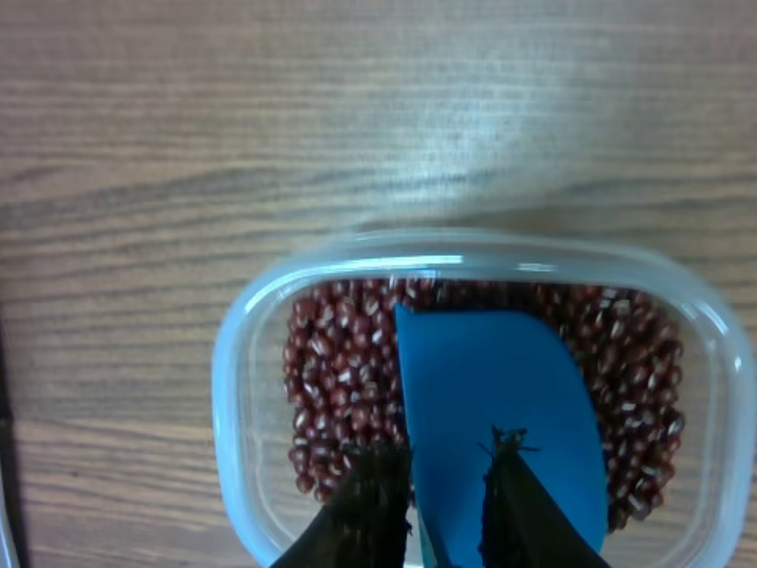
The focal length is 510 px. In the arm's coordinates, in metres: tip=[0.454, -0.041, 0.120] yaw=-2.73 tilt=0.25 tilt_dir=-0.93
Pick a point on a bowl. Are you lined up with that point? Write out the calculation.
Bowl: at (689, 534)
Going straight down, the gripper lands at: (472, 311)
Offset right in the picture ≈ 0.071 m
Offset up in the picture ≈ -0.054 m
Picture right, in the arm's axes = (cos(yaw), sin(yaw)) = (cos(-2.73), sin(-2.73)) = (-0.916, -0.400)
Picture up, in the arm's axes = (-sin(yaw), cos(yaw)) = (0.400, -0.916)
Move = offset right × picture right + offset up × picture up = 0.071 × (-0.916, -0.400) + (-0.054) × (0.400, -0.916) = (-0.087, 0.021) m
Goal = tip + move = (0.454, -0.041) + (-0.087, 0.021) = (0.367, -0.020) m
Distance to move = √((-0.087)² + 0.021²) = 0.089 m
Lined up (within 0.02 m)? 0.089 ≥ 0.02, so no
